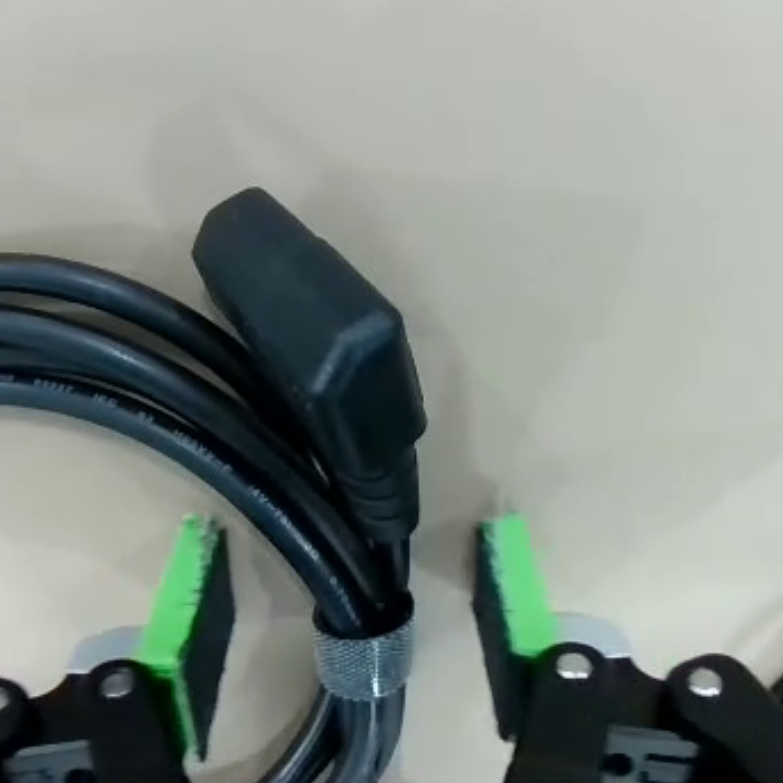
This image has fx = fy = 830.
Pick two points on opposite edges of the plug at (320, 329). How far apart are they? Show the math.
True size ≈ 5.2 cm
Endpoints: (235, 197), (418, 482)
Size in pixels = √((418 − 235)² + (482 − 197)²) = 339 px
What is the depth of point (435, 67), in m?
0.132
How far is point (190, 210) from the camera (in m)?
0.135
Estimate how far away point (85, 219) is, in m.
0.134
